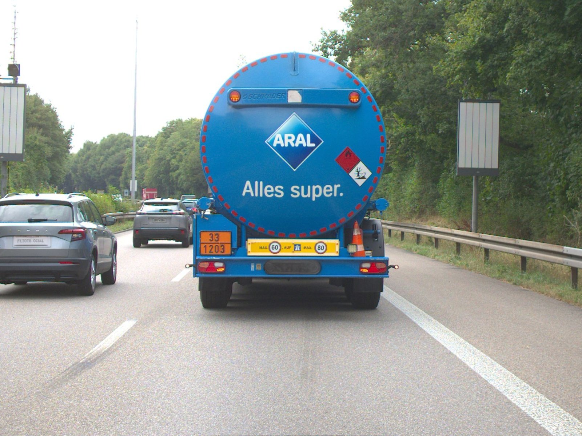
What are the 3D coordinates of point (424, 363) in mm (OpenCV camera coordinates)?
(1225, 1324, 11443)

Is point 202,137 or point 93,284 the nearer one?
point 202,137

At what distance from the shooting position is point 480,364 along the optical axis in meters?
11.4

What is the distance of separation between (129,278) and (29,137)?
15.2m

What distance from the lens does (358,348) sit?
12.5m

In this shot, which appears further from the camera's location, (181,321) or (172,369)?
(181,321)

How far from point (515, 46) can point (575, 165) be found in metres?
10.1

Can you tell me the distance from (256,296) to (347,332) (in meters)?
5.53

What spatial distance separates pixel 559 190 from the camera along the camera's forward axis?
37.2 m

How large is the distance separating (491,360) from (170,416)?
4158 millimetres

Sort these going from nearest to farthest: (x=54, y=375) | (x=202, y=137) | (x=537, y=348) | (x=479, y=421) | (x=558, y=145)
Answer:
(x=479, y=421), (x=54, y=375), (x=537, y=348), (x=202, y=137), (x=558, y=145)

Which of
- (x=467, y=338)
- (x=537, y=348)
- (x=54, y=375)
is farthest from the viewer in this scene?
(x=467, y=338)

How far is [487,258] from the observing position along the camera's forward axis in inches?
1246

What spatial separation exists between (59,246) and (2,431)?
1008cm

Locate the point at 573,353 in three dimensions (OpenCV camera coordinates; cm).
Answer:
(279, 133, 1230)

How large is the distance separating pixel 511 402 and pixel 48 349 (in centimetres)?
506

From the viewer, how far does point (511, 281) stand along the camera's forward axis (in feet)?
77.1

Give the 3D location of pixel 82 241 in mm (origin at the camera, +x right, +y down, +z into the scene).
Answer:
(-3023, 341, 18053)

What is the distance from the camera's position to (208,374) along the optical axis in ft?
35.1

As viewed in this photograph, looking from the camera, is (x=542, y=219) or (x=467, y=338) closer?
(x=467, y=338)

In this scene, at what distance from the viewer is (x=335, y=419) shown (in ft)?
27.9

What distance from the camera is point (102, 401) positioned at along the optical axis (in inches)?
357

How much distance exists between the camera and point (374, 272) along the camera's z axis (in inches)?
583
